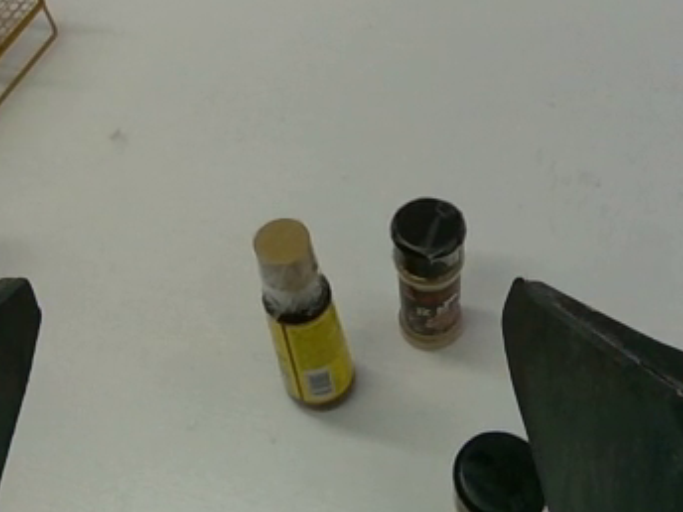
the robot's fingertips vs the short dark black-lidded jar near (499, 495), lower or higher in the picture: higher
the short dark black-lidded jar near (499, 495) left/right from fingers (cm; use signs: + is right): 9.9
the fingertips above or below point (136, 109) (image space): below
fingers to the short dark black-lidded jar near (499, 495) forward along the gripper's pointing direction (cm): 3.6
